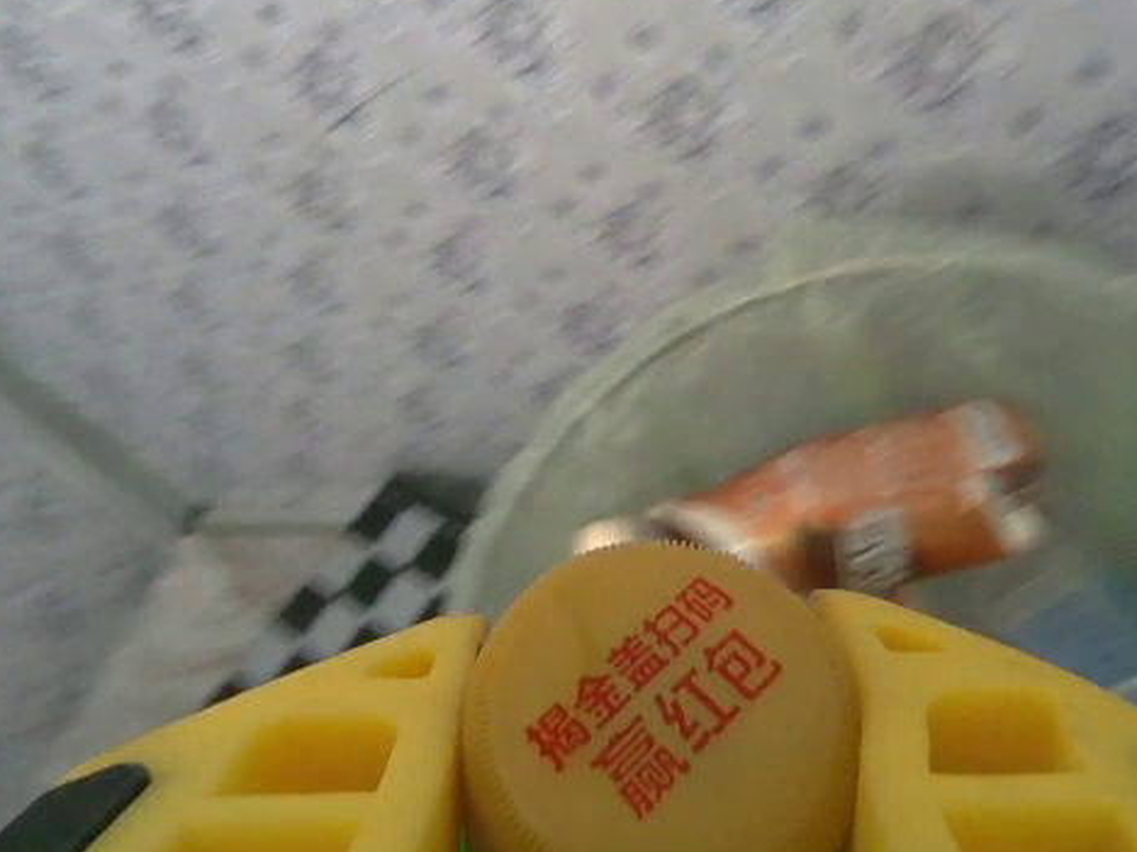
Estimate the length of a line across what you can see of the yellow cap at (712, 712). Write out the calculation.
Real span ≈ 2.9 cm
Opposite edges: (463, 712), (855, 712)
Span in the image = 855 - 463 = 392 px
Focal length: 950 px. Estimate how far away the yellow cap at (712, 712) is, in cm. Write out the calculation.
Distance from the camera = focal length * real span / span in the image = 950 * 2.9 / 392 = 7.0 cm
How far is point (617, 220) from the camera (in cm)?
50.6
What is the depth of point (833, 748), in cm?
6.7
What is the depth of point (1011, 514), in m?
0.327
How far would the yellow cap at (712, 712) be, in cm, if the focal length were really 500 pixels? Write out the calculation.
Distance from the camera = focal length * real span / span in the image = 500 * 2.9 / 392 = 3.7 cm
